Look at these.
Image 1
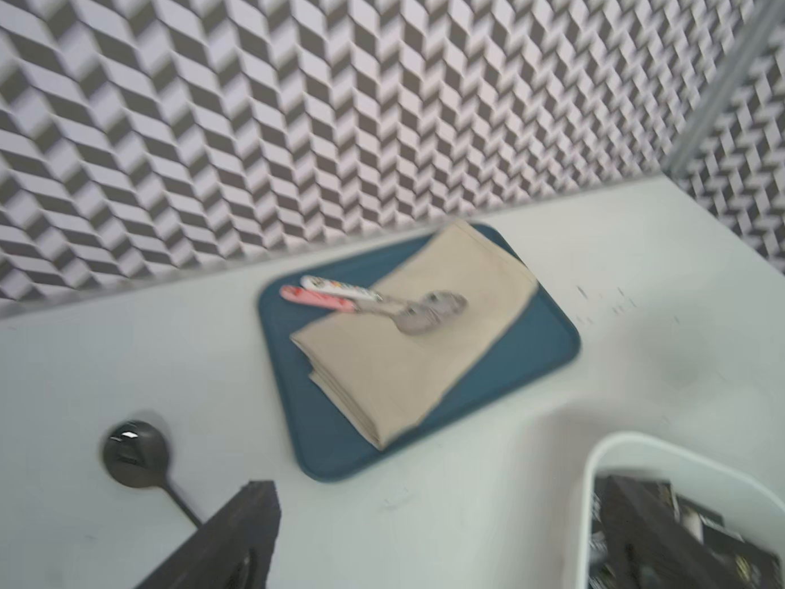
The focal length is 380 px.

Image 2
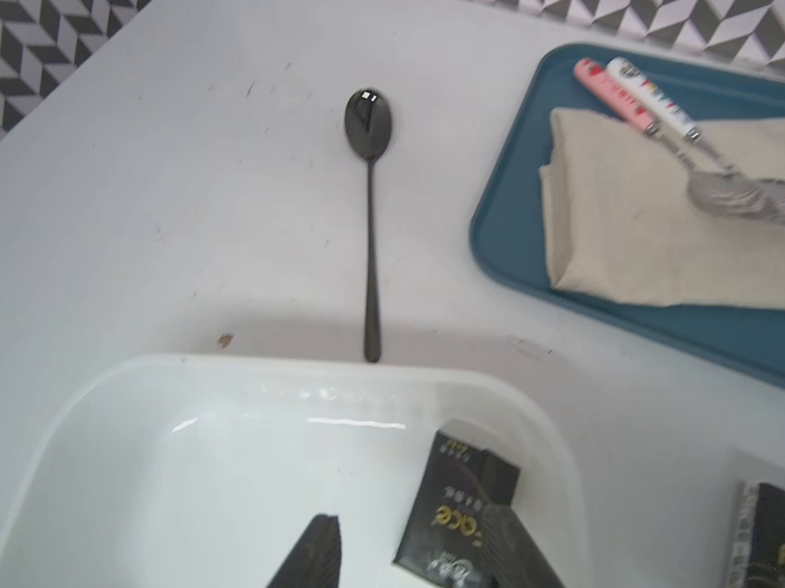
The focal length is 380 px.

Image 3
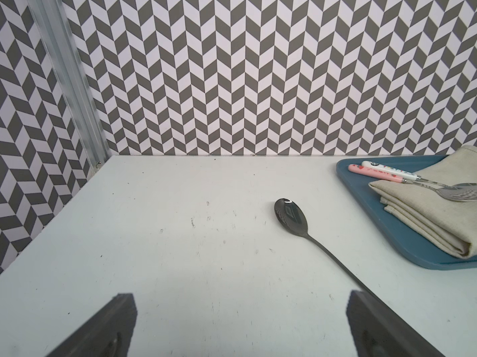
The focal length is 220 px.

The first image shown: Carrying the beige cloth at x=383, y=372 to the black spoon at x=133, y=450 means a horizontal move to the left in the frame.
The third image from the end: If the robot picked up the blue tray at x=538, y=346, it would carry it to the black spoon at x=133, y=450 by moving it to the left in the frame.
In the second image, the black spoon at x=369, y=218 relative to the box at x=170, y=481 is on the right.
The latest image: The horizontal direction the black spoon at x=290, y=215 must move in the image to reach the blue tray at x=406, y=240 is right.
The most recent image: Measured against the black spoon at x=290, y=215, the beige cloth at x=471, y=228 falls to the right in the image.
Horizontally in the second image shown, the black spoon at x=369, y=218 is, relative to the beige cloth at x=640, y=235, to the left.
